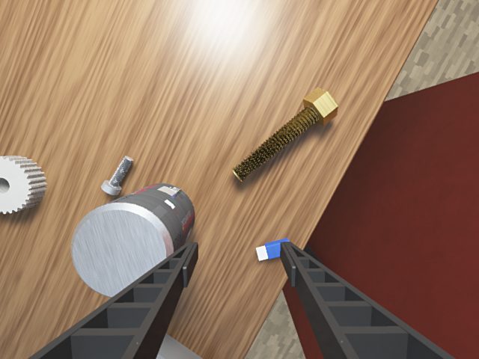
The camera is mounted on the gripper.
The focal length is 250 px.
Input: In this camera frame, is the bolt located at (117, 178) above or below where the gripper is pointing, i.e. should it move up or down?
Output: up
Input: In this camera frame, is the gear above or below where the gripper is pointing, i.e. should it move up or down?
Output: up
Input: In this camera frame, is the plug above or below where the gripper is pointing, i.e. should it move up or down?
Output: down
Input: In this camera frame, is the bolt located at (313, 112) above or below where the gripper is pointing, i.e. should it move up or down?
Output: up
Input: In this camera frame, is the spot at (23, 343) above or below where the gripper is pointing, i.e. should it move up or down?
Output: down
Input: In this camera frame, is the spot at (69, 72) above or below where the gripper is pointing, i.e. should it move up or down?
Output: up
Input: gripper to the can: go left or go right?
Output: left
